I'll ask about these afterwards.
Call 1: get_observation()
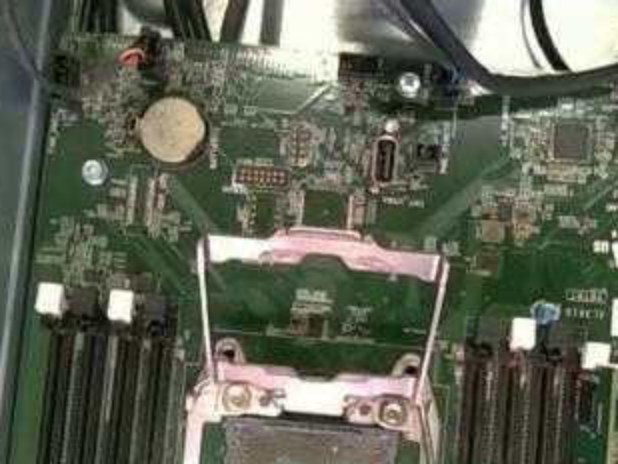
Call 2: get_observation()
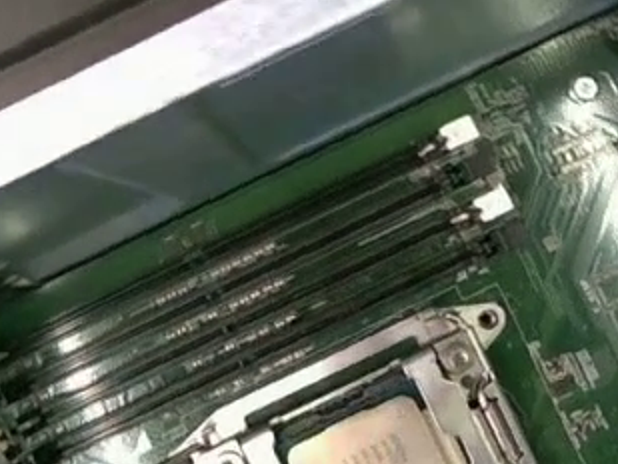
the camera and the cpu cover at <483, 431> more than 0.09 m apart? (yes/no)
Yes
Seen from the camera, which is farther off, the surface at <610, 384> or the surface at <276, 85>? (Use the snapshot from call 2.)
The surface at <610, 384>
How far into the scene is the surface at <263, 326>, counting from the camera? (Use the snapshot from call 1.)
~0.241 m
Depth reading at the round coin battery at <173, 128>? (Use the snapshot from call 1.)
~0.242 m
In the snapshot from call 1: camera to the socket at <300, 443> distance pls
~0.234 m
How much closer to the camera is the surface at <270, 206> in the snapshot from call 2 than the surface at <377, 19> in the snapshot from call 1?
0.043 m
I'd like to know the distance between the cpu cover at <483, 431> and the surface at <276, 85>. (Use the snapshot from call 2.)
~0.126 m
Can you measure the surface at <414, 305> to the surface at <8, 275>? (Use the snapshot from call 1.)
~0.121 m
